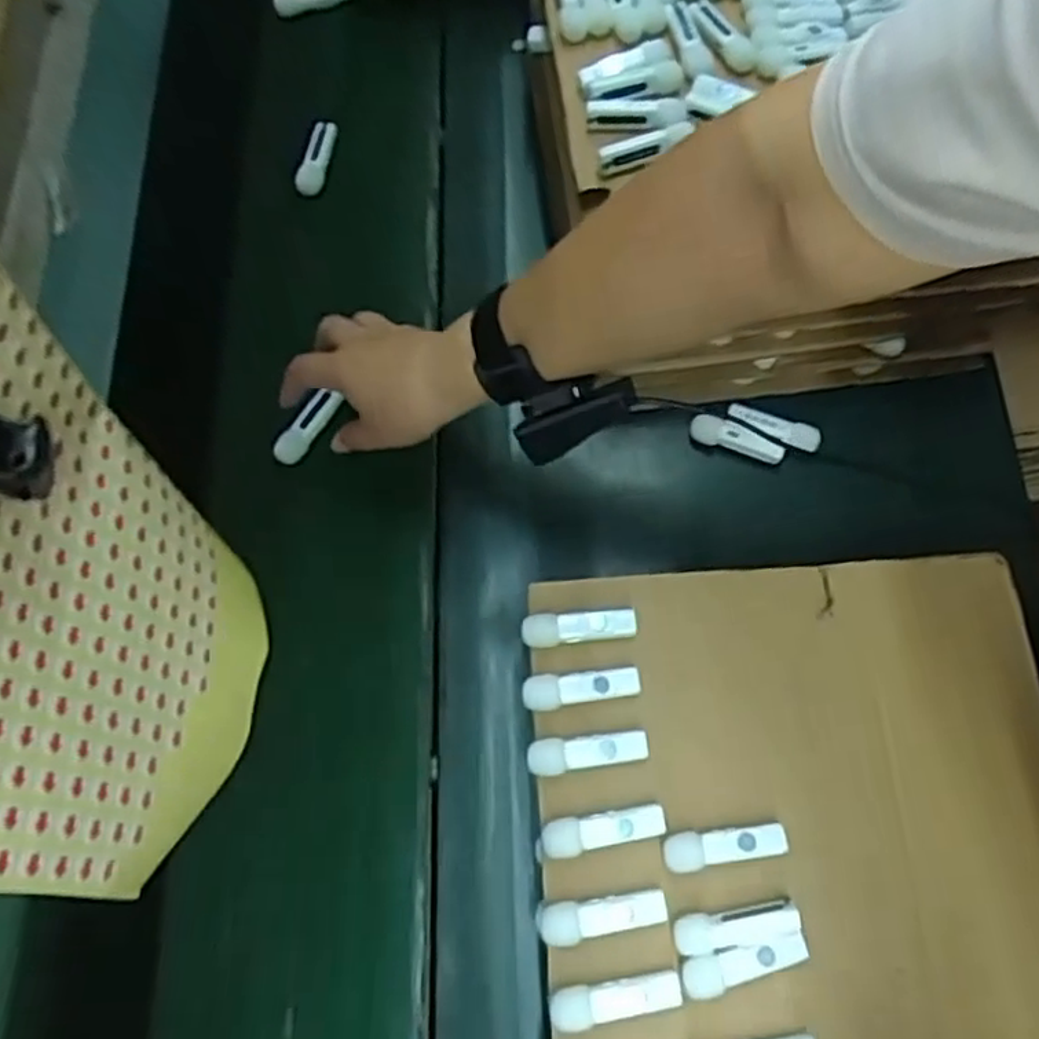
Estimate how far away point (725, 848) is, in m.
0.454
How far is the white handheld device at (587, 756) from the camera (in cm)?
47.0
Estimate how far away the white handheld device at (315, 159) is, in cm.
67.9
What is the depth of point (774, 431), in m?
0.587
